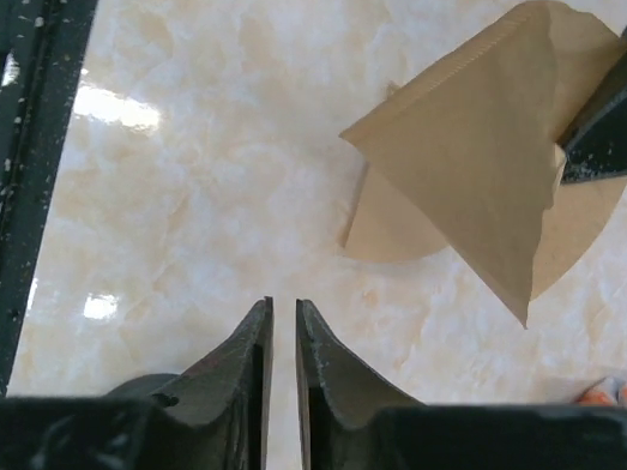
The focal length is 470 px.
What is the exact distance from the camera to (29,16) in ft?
0.721

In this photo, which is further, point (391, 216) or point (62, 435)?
point (391, 216)

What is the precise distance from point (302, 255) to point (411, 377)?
5.40 inches

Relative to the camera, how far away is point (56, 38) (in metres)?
0.227

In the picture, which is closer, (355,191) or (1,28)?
(1,28)

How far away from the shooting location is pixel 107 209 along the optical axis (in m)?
0.251

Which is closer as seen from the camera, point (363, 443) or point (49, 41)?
point (363, 443)

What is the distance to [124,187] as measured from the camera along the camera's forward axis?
0.827 feet

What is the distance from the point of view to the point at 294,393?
12.55 inches

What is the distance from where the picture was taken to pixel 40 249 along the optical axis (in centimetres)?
24.1

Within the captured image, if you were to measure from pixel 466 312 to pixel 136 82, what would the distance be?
28.3cm

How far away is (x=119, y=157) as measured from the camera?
0.815 ft

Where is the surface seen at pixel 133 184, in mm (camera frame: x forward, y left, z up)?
(254, 98, 28)

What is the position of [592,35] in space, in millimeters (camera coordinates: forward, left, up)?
(150, -87, 62)

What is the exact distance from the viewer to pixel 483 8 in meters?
0.324

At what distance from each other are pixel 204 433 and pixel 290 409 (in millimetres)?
298

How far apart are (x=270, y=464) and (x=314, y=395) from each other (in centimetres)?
28.0

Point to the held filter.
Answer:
(488, 154)
